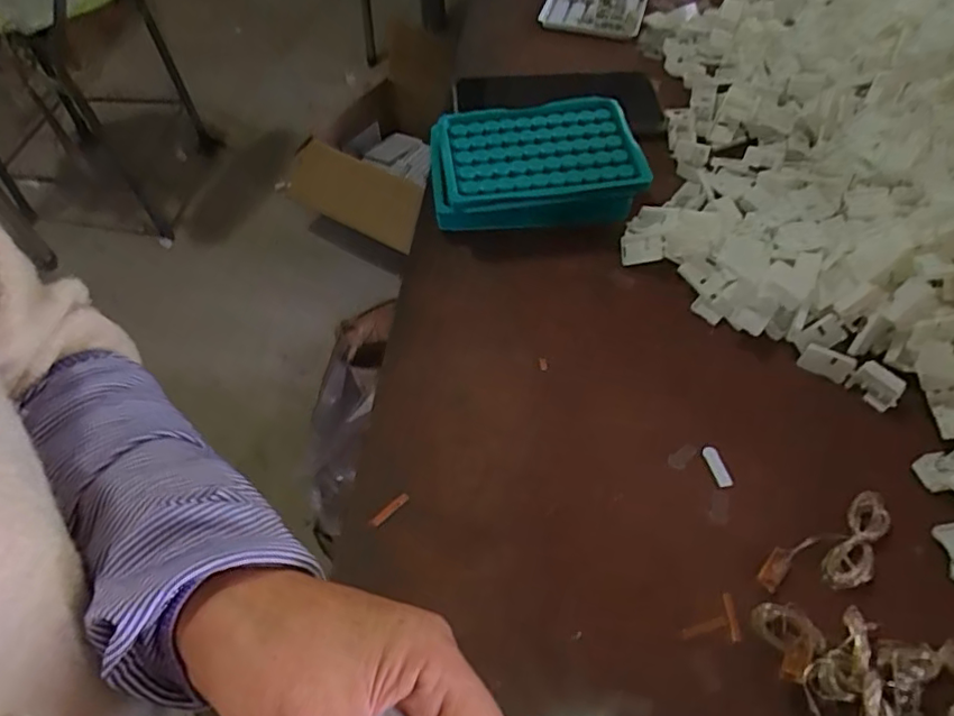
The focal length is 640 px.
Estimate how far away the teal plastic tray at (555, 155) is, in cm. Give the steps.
Endpoints: (429, 178), (648, 160)
True span ~ 15.4 cm
Apparent span = sqrt((648 - 429)**2 + (178 - 160)**2) = 220 px
Depth = focal length * true span / apparent span = 640 * 15.4 / 220 = 44.8 cm
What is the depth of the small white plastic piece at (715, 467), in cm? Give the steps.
Endpoints: (706, 446), (728, 488)
True span ~ 2.6 cm
Apparent span = sqrt((728 - 706)**2 + (488 - 446)**2) = 47 px
Depth = focal length * true span / apparent span = 640 * 2.6 / 47 = 35.4 cm
